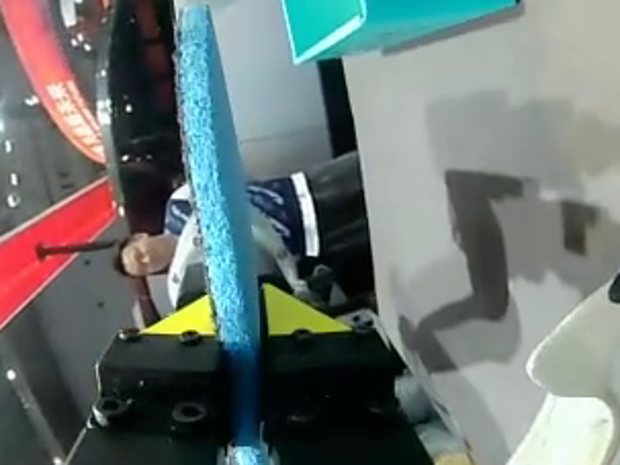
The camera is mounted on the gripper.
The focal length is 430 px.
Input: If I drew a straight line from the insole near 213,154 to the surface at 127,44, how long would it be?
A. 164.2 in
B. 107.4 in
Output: B.
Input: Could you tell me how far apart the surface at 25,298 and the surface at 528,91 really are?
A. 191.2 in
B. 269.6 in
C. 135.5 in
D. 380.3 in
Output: B.
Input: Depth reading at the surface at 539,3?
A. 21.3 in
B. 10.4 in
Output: B.
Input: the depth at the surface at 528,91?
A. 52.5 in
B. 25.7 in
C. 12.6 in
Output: C.
